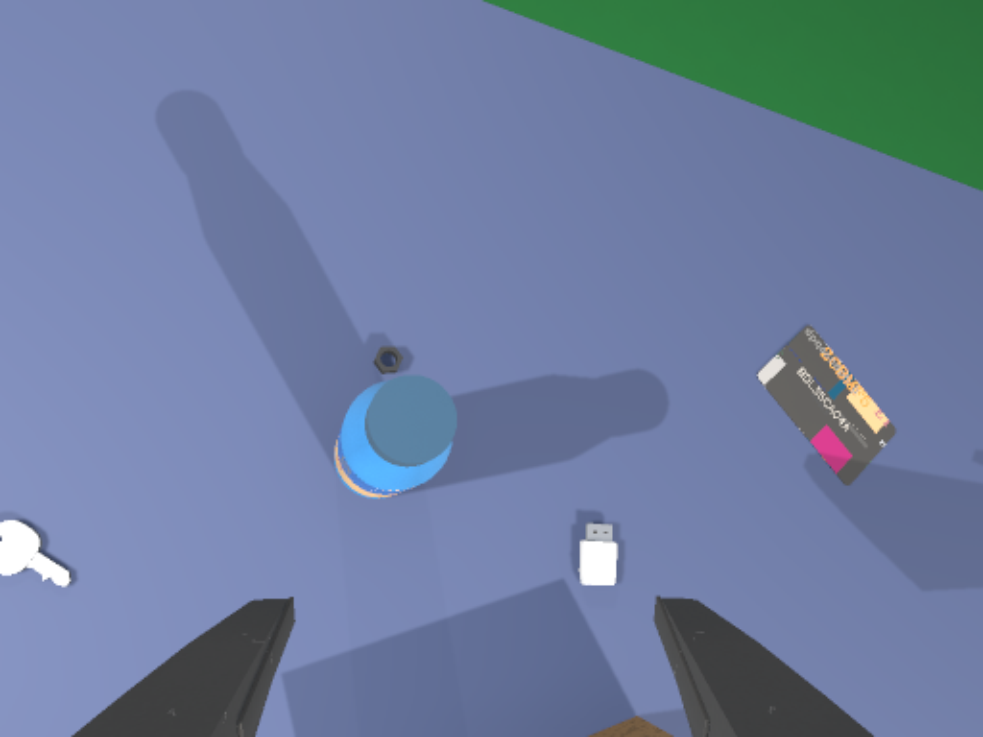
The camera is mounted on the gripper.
Tell me which way, left or right, the TCP should go for the card. That's right.
How much lateral travel brings the tool tip in line with point x=33, y=636 (centimetres)? It comes to 19.1 cm to the left.
Gripper needs to go left or right to reach the plug? My answer: right.
